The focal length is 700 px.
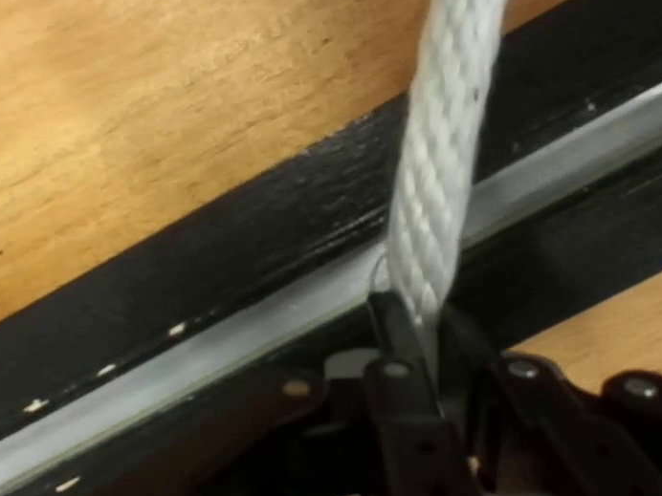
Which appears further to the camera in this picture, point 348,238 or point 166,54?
point 166,54

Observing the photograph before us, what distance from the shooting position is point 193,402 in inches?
7.10

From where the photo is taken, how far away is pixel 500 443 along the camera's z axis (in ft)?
0.413

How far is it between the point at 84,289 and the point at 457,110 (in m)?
0.100

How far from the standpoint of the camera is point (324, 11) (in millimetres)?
220

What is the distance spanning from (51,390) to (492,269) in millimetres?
115

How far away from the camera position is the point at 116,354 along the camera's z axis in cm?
17.5

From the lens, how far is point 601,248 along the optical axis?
17.1 centimetres

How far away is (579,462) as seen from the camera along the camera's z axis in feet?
0.313

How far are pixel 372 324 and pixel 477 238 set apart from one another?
0.034m

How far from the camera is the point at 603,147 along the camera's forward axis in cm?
17.0

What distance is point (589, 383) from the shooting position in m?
0.233

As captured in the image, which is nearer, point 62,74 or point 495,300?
point 495,300

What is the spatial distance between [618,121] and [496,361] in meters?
0.072

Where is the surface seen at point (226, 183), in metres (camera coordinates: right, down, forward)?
(-0.034, -0.021, 0.227)

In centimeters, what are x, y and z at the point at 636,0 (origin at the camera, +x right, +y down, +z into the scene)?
(6.9, -5.6, 16.6)

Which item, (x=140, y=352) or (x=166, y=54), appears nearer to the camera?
(x=140, y=352)

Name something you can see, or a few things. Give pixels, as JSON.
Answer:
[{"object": "rope", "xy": [450, 111]}]
